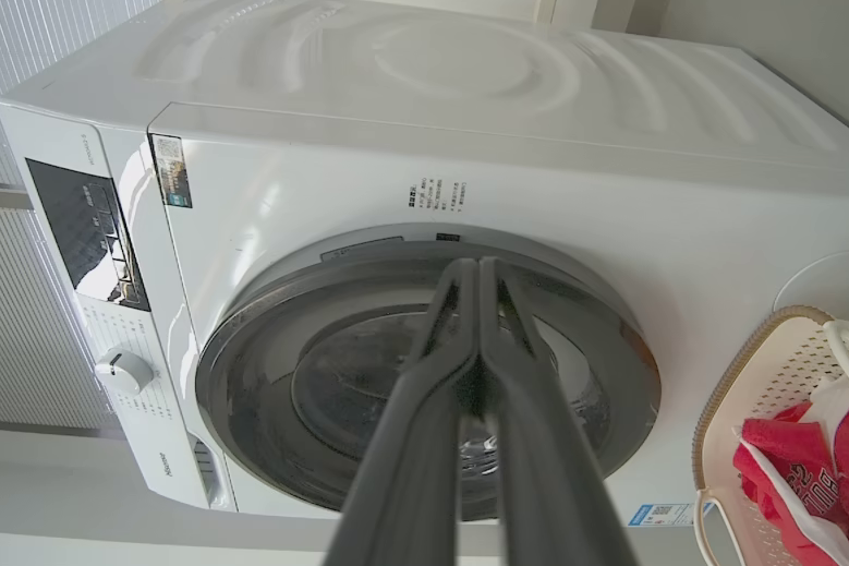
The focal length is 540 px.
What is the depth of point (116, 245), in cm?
48.9
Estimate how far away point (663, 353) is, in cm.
56.8
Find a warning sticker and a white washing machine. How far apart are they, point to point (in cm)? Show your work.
Warning sticker: pixel (169, 159), depth ≈ 43.8 cm
White washing machine: pixel (284, 146), depth ≈ 43.3 cm
Difference in the image plane ≈ 9.7 cm
Depth difference = 43.8 - 43.3 = 0.5 cm
Straight-line distance = √(difference in the image plane² + depth difference²) = √(9.7² + 0.5²) = 9.7 cm
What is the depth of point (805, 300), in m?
0.528
